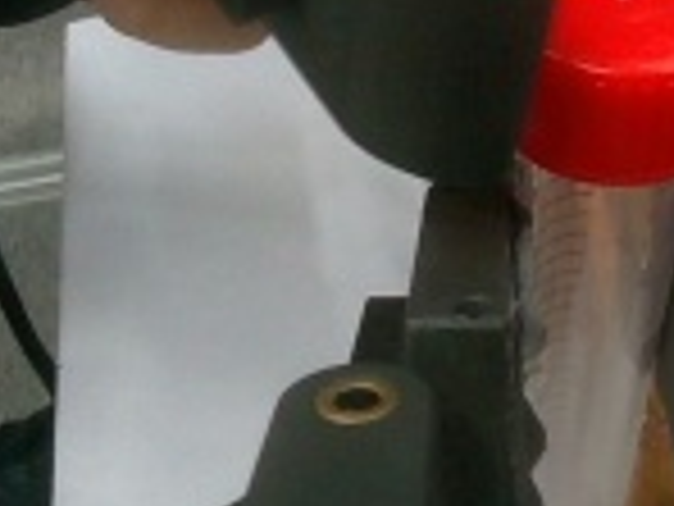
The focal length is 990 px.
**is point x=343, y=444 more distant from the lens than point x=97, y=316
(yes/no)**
no

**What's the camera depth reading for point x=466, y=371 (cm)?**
7.3 centimetres

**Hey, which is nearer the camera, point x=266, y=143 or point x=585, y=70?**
point x=585, y=70

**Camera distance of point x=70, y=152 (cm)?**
42.2 centimetres

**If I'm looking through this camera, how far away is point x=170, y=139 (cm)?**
41.9 centimetres

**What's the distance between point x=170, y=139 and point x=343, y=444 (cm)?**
36.5 centimetres

